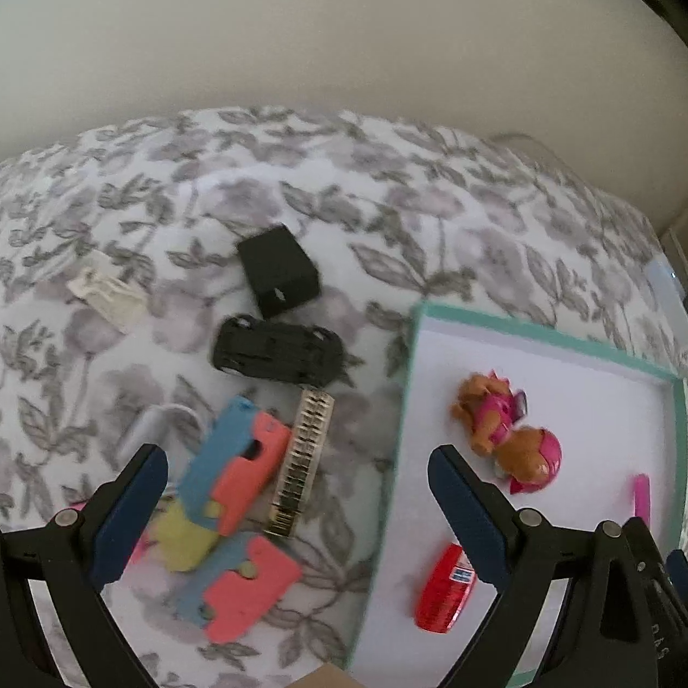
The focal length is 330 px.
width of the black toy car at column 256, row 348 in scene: 3.1 cm
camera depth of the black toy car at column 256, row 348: 17.3 cm
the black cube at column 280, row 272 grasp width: 3.8 cm
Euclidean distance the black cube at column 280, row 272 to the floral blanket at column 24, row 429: 22.4 cm
